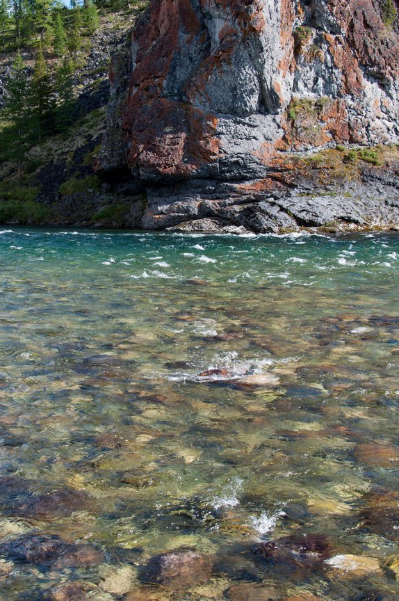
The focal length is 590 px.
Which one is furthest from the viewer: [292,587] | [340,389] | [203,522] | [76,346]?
[76,346]

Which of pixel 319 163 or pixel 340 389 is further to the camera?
pixel 319 163

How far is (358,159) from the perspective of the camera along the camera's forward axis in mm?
43345

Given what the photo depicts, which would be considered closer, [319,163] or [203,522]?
[203,522]

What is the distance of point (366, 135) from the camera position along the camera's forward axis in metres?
45.4

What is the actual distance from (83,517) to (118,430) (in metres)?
1.69

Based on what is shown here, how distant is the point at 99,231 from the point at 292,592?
123 feet

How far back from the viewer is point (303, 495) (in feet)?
16.3

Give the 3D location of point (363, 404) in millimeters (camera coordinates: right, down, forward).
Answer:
(1877, 1199, 7071)

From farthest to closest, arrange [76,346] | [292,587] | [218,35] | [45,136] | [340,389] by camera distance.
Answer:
[45,136], [218,35], [76,346], [340,389], [292,587]

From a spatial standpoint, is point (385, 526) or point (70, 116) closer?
point (385, 526)

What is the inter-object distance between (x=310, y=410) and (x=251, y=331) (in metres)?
3.82

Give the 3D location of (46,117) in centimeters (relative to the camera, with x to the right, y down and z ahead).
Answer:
(-1600, -1909, 6061)

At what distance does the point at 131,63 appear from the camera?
1916 inches

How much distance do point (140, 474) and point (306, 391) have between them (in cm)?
289

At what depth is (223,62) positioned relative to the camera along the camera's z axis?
40474mm

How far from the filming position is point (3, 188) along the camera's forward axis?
5680cm

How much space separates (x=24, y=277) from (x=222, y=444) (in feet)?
41.0

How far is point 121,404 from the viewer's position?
6.85m

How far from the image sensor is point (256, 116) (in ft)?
134

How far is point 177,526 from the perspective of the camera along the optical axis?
4.45 metres

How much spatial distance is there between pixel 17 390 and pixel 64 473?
7.53 feet

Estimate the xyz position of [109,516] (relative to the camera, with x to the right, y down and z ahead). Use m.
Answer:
(-0.70, 1.66, 4.53)
